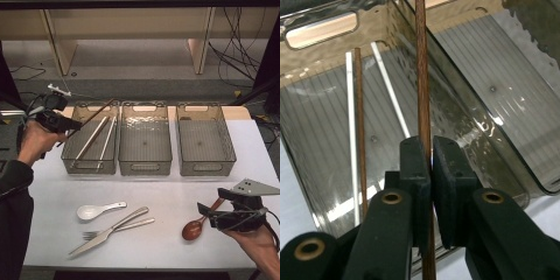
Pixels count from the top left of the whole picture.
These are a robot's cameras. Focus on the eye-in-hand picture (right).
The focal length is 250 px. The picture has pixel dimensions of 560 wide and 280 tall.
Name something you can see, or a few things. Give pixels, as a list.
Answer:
- dark wooden chopstick (421, 76)

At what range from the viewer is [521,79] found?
0.34 meters

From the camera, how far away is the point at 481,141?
0.812 feet

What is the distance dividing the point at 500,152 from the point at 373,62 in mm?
192

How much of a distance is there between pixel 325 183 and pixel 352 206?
1.49 inches

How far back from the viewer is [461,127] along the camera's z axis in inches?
10.57

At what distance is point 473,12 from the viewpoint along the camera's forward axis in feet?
1.23

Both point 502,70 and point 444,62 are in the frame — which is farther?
point 502,70

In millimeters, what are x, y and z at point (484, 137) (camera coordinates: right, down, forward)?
(61, -3, 242)

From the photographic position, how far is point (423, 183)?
7.5cm

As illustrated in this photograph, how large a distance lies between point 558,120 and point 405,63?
8.04 inches

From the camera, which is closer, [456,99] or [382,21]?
[456,99]

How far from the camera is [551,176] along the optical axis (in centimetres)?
29.5

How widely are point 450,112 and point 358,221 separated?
146mm

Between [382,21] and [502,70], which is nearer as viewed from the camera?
[382,21]

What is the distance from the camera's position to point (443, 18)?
35.7 centimetres

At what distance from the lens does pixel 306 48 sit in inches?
11.22

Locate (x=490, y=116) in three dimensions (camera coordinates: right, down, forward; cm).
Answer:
(6.2, -2.1, 22.6)
